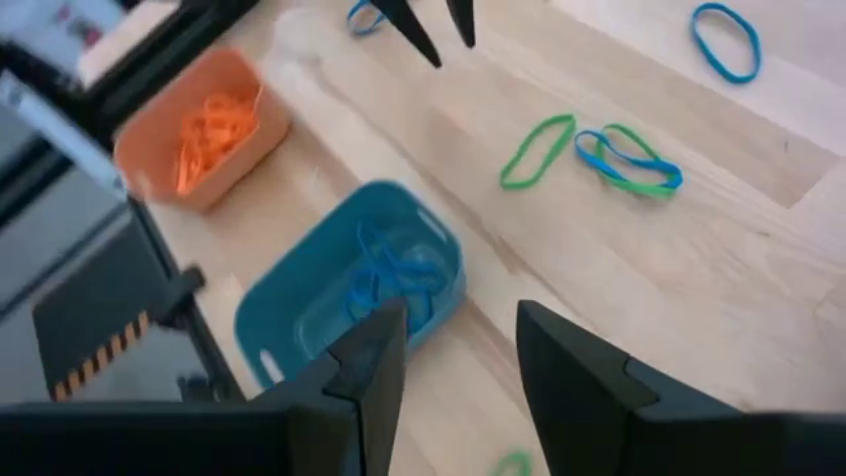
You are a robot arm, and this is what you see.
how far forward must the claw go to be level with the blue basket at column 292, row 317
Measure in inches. 7.7
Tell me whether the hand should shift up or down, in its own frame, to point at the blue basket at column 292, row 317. down
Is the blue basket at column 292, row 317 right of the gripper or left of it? left
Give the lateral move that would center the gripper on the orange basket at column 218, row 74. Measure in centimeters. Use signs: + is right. -21.3
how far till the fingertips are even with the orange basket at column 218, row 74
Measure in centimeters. 35.2
